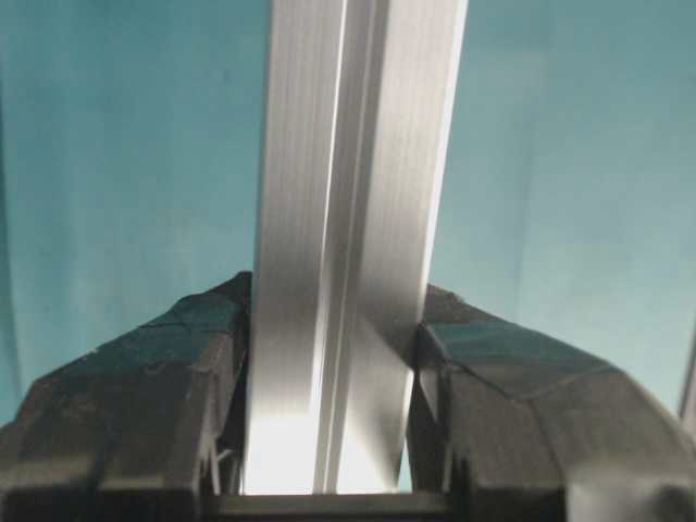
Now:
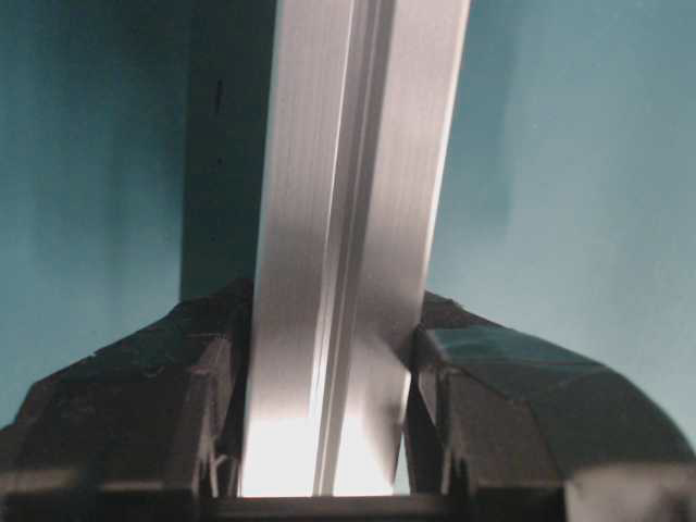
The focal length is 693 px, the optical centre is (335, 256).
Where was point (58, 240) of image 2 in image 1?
[187, 123]
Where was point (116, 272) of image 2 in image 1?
[212, 136]
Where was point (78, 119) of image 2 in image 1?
[196, 71]
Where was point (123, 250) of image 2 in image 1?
[215, 126]
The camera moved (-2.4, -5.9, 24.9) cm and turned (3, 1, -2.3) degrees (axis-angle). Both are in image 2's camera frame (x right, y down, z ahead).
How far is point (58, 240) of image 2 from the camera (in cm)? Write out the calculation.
Same point in image 1: (187, 123)
Lens distortion: small
With the camera's turn undone = (187, 123) rotated by (-3, -1, 2.3) degrees = (180, 154)
Shift in x = 180 - 58 = 122 px
Pixels from centre = 180 - 335 = -155 px
Depth = (focal length * move right - pixels from centre * move ahead) / shift = (693 * (-2.4) - (-155) * 24.9) / 122 = (-1663.2 - (-3859.5)) / 122 = 2196.3 / 122 = 18.0 cm
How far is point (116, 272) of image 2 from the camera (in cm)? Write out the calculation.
Same point in image 1: (212, 136)
Lens distortion: small
With the camera's turn undone = (212, 136) rotated by (-3, -1, 2.3) degrees = (205, 168)
Shift in y = 168 - 272 = -104 px
Pixels from centre = 168 - 256 = -88 px
Depth = (focal length * move down - pixels from centre * move ahead) / shift = (693 * (-5.9) - (-88) * 24.9) / (-104) = (-4088.7 - (-2191.2)) / (-104) = -1897.5 / (-104) = 18.2 cm
